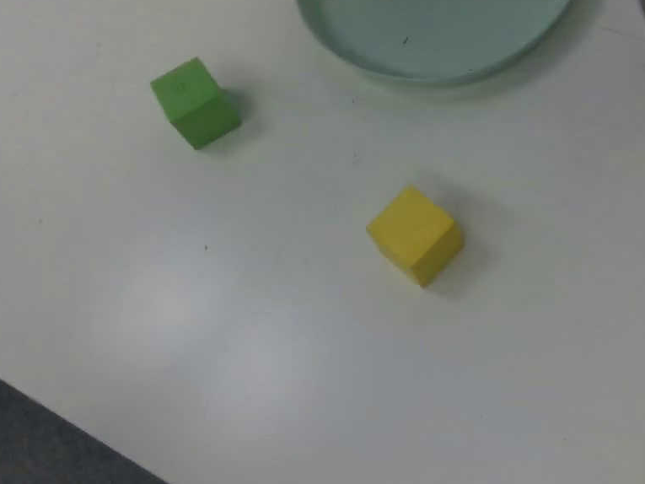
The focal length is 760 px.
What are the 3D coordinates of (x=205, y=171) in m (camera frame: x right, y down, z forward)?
(-0.073, -0.044, 0.494)

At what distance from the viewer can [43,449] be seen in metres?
1.345

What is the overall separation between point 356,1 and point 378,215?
0.574 ft

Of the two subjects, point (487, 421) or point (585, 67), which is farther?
point (585, 67)

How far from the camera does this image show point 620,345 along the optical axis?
37.4 centimetres

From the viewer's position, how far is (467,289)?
411 mm

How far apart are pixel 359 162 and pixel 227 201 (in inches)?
3.37

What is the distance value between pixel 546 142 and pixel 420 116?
79 millimetres

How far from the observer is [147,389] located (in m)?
0.447

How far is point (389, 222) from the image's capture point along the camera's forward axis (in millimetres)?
405

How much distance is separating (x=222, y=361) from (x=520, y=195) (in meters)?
0.193

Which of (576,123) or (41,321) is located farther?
(41,321)

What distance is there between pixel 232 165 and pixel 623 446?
11.12 inches

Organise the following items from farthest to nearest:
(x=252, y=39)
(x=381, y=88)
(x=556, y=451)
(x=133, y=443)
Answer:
(x=252, y=39) → (x=381, y=88) → (x=133, y=443) → (x=556, y=451)

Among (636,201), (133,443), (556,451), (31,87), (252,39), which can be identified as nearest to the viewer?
(556,451)

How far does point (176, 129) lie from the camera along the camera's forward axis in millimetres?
514

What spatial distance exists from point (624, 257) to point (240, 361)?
218 mm

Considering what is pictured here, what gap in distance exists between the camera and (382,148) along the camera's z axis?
0.462 metres

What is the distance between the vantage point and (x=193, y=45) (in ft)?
1.764

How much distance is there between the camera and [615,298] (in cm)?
38.4

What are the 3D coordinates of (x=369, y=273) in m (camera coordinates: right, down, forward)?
(0.027, 0.018, 0.432)

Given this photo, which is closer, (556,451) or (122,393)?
(556,451)

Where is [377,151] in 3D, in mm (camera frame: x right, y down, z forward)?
(33, -55, 462)
